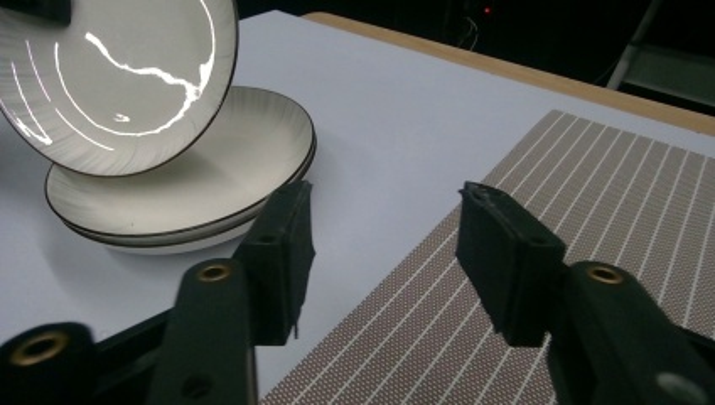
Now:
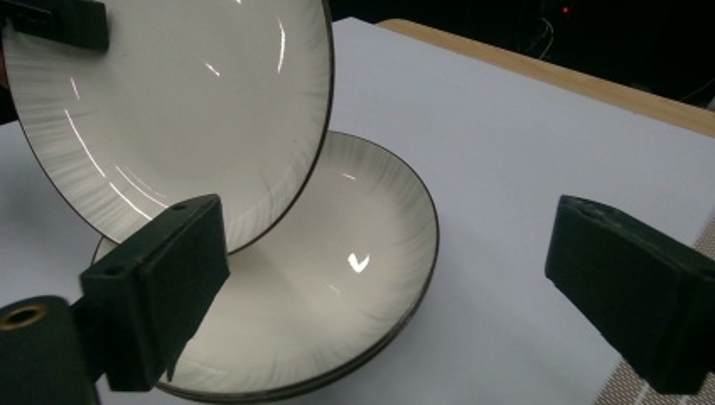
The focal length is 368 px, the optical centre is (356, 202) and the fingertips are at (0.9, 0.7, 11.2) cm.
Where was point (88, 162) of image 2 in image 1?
[50, 108]
